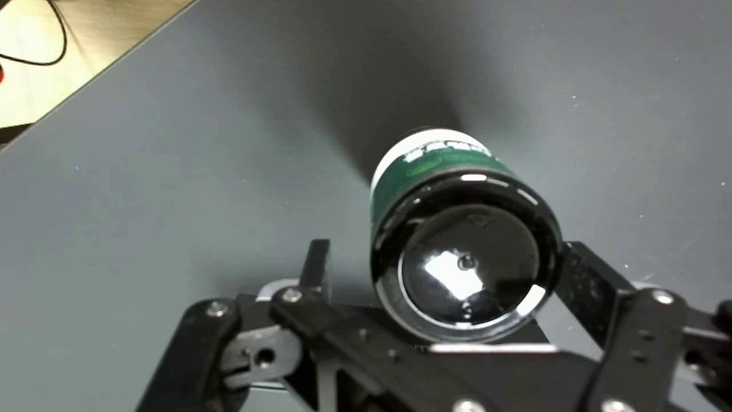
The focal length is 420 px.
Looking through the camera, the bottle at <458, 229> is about 13.2 centimeters away.
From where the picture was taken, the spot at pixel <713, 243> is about 25.7 centimeters away.
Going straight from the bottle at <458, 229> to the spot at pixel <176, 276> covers 20.6 centimeters.
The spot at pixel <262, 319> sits 11.2 centimeters from the camera.
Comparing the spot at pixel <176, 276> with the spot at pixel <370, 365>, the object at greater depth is the spot at pixel <176, 276>.
